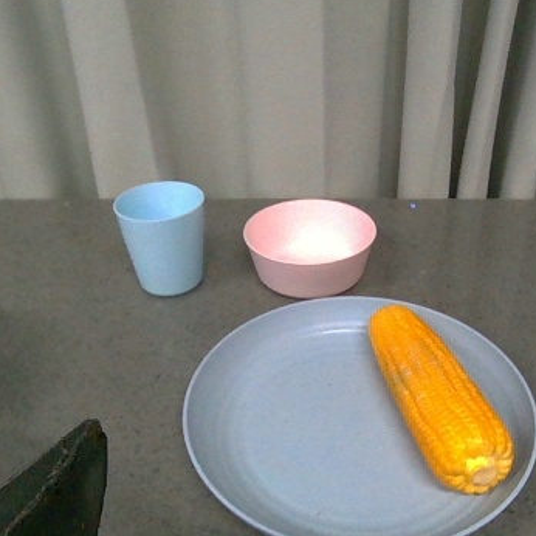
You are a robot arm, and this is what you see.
left/right shift for the corn at (465,442):
7.9 centimeters to the right
offset from gripper axis to the plate at (299,442):
1.5 centimeters to the left / 21.1 centimeters down
the plate at (299,442) offset from the fingertips along pointing direction:
22.1 centimeters
